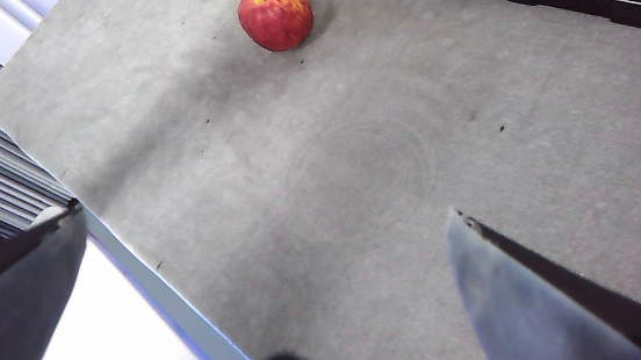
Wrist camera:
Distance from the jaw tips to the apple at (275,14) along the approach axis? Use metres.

0.404m

